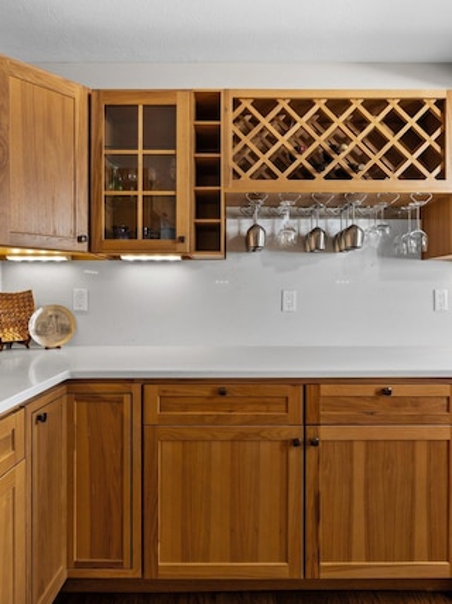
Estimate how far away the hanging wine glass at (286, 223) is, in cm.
233.6
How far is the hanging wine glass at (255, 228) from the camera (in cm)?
233.4
